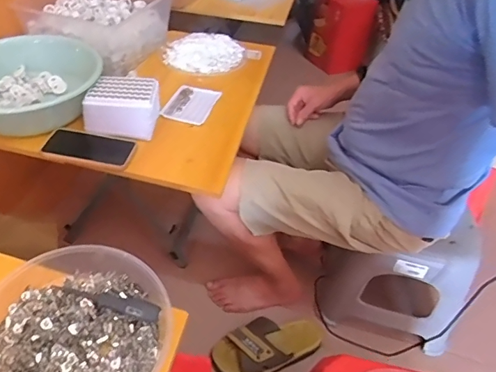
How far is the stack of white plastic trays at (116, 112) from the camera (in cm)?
83.4
